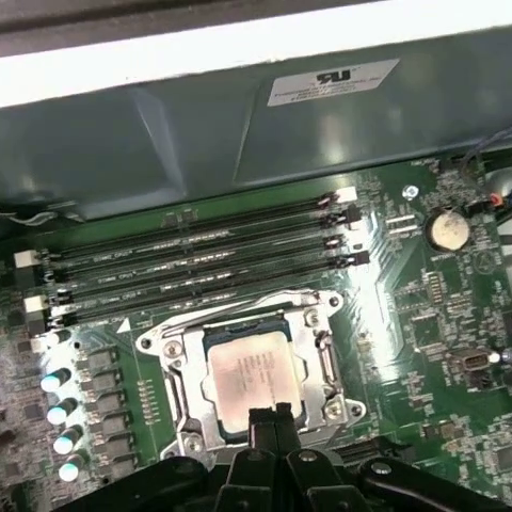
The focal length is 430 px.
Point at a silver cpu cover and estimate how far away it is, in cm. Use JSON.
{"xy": [262, 367], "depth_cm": 20.1}
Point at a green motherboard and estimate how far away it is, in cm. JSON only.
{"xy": [9, 315], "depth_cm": 19.8}
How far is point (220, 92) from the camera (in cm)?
9.7
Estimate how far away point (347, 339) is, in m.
0.213
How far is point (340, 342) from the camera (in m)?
0.213
